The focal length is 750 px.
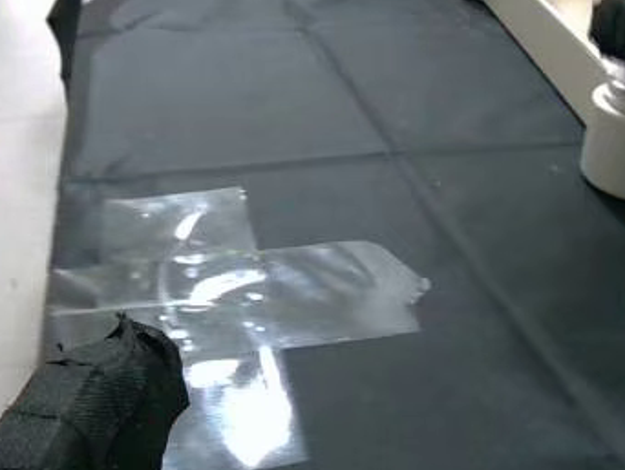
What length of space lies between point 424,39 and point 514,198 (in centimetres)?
21.5

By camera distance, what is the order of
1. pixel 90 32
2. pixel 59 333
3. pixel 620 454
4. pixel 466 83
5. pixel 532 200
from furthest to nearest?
pixel 90 32 → pixel 466 83 → pixel 532 200 → pixel 59 333 → pixel 620 454

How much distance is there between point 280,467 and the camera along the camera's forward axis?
197 mm

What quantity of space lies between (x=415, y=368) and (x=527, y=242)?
0.302 ft

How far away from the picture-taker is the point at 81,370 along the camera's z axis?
0.273 feet

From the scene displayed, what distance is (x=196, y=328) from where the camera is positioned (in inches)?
9.71

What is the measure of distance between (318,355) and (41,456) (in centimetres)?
17.0

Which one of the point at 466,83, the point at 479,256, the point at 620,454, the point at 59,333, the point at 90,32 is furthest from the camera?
the point at 90,32

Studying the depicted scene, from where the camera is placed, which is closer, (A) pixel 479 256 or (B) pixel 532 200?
(A) pixel 479 256

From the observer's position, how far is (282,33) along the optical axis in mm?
507

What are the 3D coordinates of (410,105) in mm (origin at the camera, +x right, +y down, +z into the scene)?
(54, -72, 412)

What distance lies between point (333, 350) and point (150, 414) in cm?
15.0

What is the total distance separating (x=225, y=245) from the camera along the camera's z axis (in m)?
0.290

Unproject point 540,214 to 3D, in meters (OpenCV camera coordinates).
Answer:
(0.097, -0.008, 0.311)

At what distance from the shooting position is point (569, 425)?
20.7 cm

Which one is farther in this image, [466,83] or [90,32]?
[90,32]

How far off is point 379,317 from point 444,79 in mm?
234

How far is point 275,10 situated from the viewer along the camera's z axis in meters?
0.554

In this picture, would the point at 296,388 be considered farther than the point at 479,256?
No

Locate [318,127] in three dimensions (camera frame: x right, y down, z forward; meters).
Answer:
(0.003, -0.055, 0.385)

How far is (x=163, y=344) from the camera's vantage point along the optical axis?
0.093m

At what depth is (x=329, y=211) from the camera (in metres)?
0.313

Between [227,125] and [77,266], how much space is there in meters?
0.134
